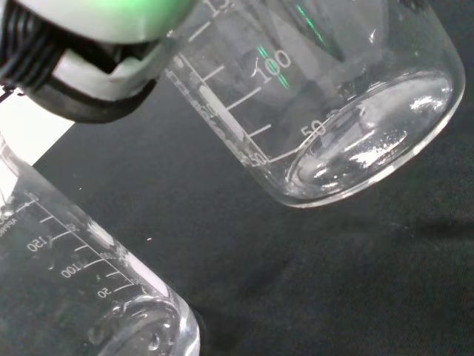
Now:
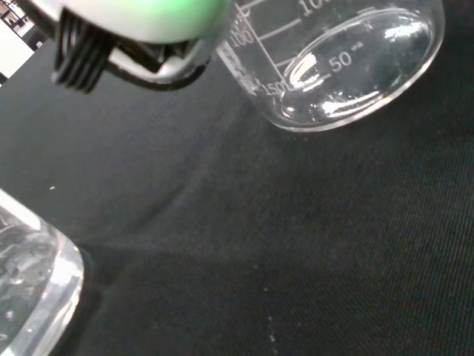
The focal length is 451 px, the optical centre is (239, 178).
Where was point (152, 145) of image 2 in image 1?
[249, 209]
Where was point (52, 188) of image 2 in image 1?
[149, 239]
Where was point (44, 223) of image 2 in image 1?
[169, 288]
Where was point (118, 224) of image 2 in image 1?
[226, 289]
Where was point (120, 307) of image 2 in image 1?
out of view
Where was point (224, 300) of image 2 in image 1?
out of view
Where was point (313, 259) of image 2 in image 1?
out of view
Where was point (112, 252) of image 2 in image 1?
[224, 318]
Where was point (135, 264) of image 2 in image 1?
[251, 335]
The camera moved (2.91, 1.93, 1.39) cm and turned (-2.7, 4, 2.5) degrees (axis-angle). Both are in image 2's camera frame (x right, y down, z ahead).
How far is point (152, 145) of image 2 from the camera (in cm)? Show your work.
In image 1: (249, 209)
Lens distortion: small
Without the rotation = (249, 209) rotated by (2.7, -4, -2.5) degrees = (218, 188)
Shift in x = 218 - 152 = 66 px
Pixels from centre = 218 - 239 = -21 px
Depth = (focal length · move right - pixels from centre · move ahead) / shift = (451 · 2.91 - (-21) · 1.39) / 66 = (1312.41 - (-29.19)) / 66 = 1341.6 / 66 = 20.3 cm
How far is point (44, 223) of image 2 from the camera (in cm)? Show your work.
In image 1: (169, 288)
Lens distortion: small
Without the rotation = (169, 288) rotated by (2.7, -4, -2.5) degrees = (142, 271)
Shift in x = 142 - 44 = 98 px
Pixels from centre = 142 - 239 = -97 px
Depth = (focal length · move right - pixels from centre · move ahead) / shift = (451 · 2.91 - (-97) · 1.39) / 98 = (1312.41 - (-134.83)) / 98 = 1447.24 / 98 = 14.8 cm
